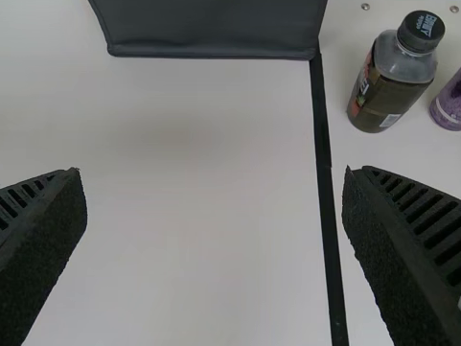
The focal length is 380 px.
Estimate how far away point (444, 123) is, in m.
0.494
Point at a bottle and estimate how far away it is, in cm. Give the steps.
Pixel: (399, 68)
Opposite edges: (367, 56), (427, 86)
Size in the image = √((427 − 367)² + (86 − 56)²) = 67 px
Physical size ≈ 7.0 cm
Depth = focal length × physical size / size in the image = 380 × 7.0 / 67 = 39.7 cm
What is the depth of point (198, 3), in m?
0.462
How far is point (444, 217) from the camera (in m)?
0.084
